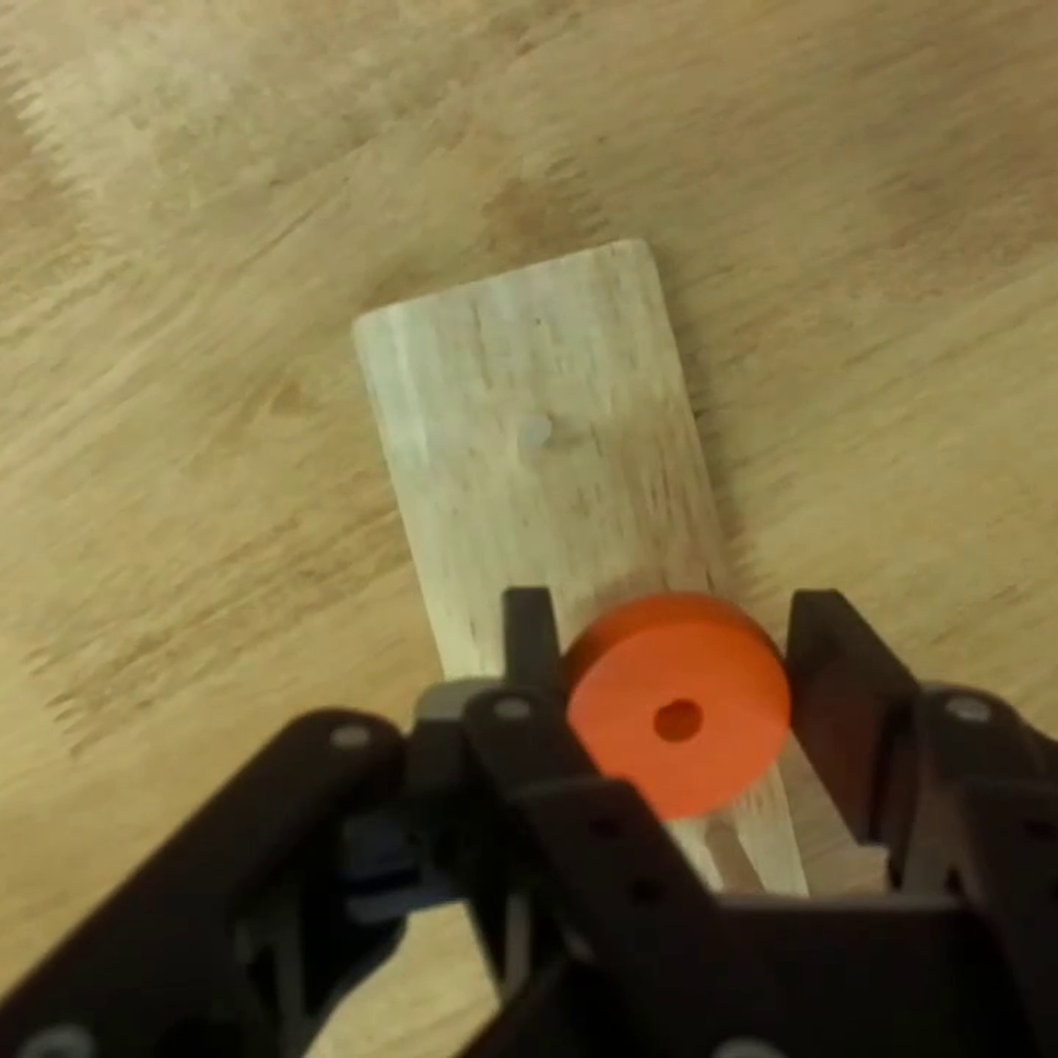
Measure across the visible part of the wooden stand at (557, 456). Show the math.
Actual size ~ 5.0 cm
Opposite edges: (398, 500), (694, 420)
Size in pixels = sqrt((694 - 398)**2 + (500 - 420)**2) = 307 px
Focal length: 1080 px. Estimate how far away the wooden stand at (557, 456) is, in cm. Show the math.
Distance = focal length * actual size / size in pixels = 1080 * 5.0 / 307 = 17.6 cm
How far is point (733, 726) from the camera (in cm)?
14.9
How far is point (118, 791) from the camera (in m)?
0.21
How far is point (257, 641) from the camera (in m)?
0.21
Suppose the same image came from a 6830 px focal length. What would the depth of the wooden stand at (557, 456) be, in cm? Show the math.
Distance = focal length * actual size / size in pixels = 6830 * 5.0 / 307 = 111.2 cm
